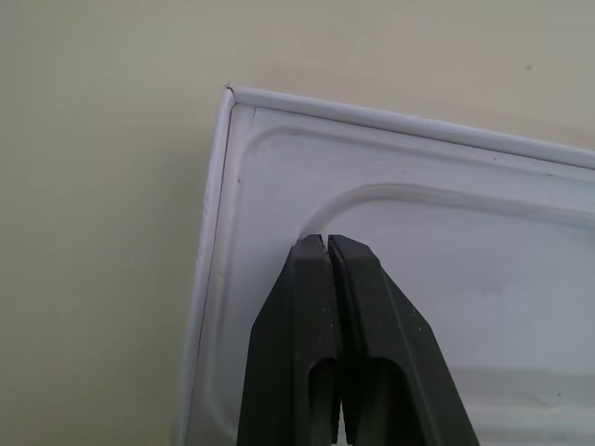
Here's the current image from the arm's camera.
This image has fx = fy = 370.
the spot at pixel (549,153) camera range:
0.112 meters.
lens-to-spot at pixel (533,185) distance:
0.111 meters.
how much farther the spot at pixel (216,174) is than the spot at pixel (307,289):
0.029 meters.
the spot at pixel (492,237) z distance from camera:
0.109 meters.
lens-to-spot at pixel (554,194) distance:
0.112 meters.
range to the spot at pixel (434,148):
0.107 meters.
